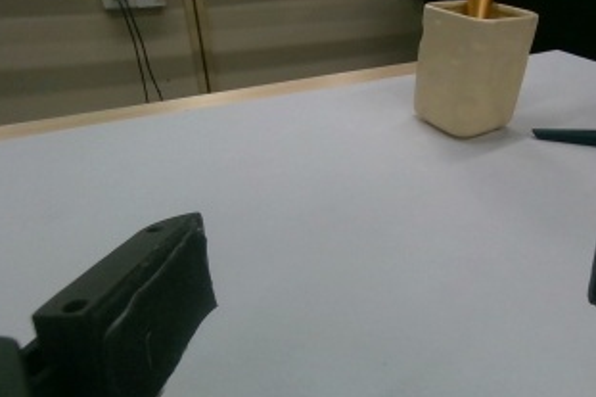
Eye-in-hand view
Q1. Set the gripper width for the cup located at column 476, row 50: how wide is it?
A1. about 9.4 cm

